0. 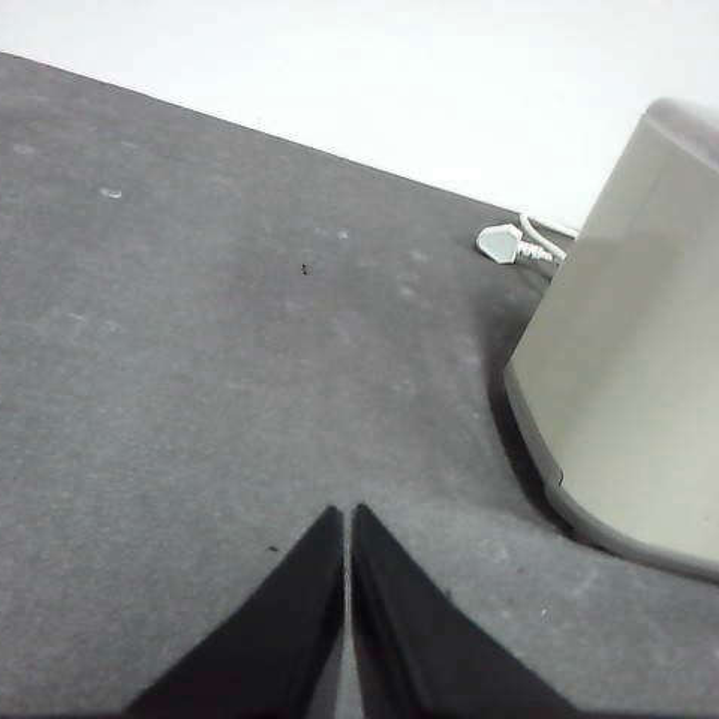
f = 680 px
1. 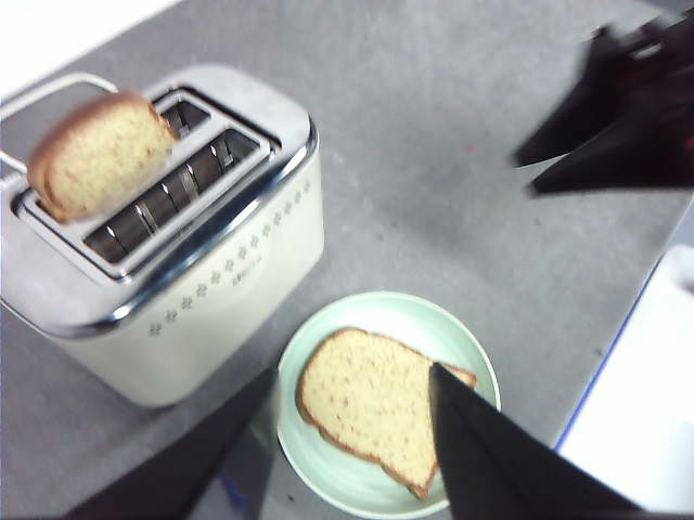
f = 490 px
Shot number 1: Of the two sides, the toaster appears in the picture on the left.
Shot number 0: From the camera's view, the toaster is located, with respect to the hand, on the right.
